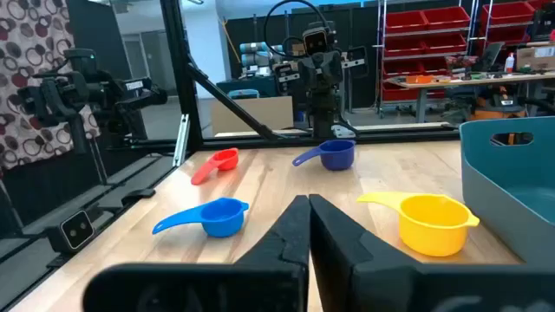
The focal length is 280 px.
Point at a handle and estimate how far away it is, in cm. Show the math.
Location: (186, 217)
Edges: (154, 227), (199, 214)
Size in pixels = sqrt((199 - 154)^2 + (227 - 214)^2) = 47 px
True size ≈ 6.7 cm
Depth = focal length * true size / size in pixels = 280 * 6.7 / 47 = 39.9 cm
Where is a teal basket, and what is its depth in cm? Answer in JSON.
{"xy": [507, 170], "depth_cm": 43.4}
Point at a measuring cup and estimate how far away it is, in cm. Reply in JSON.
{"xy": [430, 230], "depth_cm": 31.3}
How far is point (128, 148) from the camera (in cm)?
80.4
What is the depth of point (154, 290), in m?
0.04
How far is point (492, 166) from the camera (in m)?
0.43
